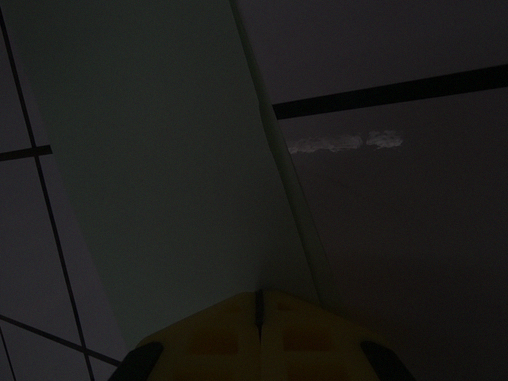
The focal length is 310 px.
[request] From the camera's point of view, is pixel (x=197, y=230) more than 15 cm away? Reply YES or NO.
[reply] NO
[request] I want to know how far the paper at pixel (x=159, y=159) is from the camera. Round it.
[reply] roughly 10 cm
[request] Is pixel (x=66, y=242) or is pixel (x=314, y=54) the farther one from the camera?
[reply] pixel (x=66, y=242)
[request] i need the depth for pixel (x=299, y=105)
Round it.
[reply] roughly 8 cm
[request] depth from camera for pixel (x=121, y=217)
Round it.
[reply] roughly 12 cm
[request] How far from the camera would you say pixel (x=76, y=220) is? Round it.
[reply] roughly 13 cm
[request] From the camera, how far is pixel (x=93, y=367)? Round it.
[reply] roughly 16 cm
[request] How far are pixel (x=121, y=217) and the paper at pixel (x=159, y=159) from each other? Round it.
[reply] roughly 3 cm
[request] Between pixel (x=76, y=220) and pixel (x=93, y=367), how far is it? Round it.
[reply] roughly 8 cm
